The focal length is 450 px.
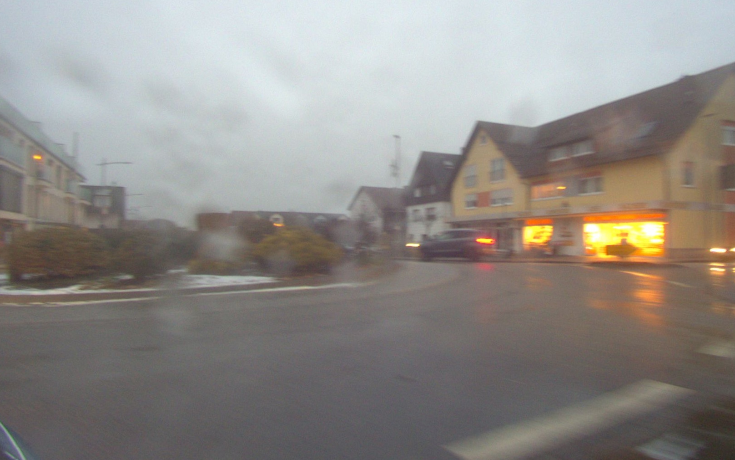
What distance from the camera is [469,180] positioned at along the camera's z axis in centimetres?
4471

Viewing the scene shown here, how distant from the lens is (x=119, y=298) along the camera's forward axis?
9623 millimetres

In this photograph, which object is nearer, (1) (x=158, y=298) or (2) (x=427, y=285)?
(1) (x=158, y=298)

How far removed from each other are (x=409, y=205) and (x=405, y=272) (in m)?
44.5

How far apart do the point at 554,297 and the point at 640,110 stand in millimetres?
28530

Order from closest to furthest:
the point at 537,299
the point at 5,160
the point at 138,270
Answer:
the point at 537,299
the point at 138,270
the point at 5,160

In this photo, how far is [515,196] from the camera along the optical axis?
3845cm

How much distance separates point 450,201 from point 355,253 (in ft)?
129

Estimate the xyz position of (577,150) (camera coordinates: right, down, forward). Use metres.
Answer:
(15.55, -5.66, 33.22)

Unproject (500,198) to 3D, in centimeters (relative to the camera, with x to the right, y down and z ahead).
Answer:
(1195, -276, 4038)

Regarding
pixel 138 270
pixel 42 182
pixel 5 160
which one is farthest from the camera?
pixel 42 182

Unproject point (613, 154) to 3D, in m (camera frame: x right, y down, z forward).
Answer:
(16.05, -4.76, 29.18)

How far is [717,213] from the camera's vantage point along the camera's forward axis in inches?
1076

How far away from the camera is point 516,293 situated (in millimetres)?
10113

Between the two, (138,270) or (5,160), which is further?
(5,160)

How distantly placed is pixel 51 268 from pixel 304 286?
22.3ft

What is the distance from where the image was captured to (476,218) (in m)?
41.6

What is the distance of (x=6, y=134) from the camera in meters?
32.3

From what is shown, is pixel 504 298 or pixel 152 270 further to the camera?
pixel 152 270

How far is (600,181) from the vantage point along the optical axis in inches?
1210

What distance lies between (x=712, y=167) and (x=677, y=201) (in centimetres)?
420

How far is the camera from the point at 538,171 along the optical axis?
3534 centimetres

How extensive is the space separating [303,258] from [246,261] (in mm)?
1550
